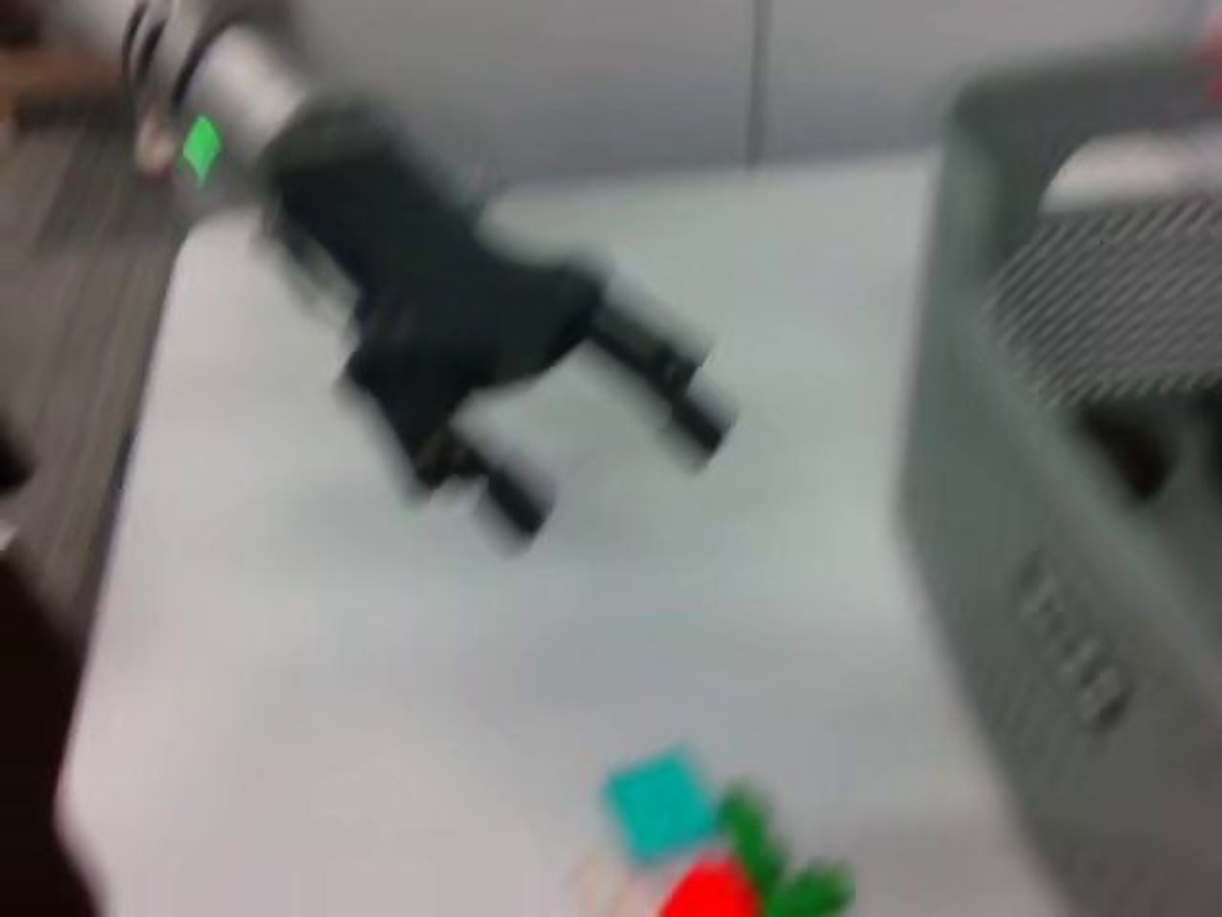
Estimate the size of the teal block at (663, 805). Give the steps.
Physical span: about 3.3 cm
Edge pixels: (619, 828), (706, 784)
Apparent span = sqrt((706 - 619)^2 + (828 - 784)^2) = 97 px
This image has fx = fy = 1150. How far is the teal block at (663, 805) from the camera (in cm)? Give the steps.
Depth = focal length * physical span / apparent span = 1150 * 3.3 / 97 = 39.1 cm
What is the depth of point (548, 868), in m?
0.38
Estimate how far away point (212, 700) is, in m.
0.43
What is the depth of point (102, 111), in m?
2.16
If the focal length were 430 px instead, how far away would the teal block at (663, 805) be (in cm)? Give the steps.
Depth = focal length * physical span / apparent span = 430 * 3.3 / 97 = 14.6 cm
